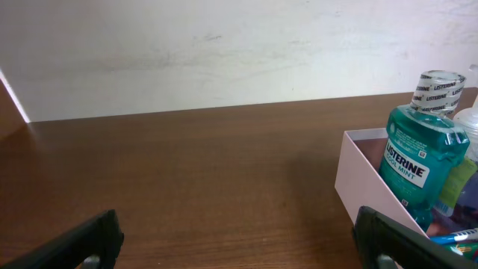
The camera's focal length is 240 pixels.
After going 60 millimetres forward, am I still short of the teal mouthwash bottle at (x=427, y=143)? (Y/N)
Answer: Y
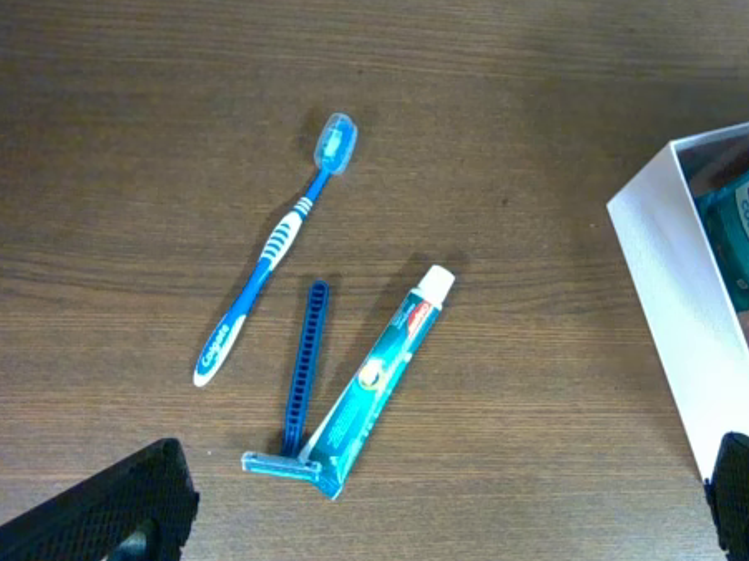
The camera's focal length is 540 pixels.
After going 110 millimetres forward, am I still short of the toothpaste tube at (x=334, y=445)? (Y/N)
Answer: Y
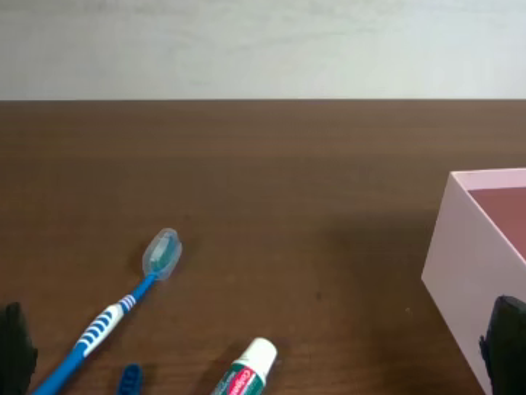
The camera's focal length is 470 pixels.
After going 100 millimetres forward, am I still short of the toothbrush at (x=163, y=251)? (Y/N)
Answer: Y
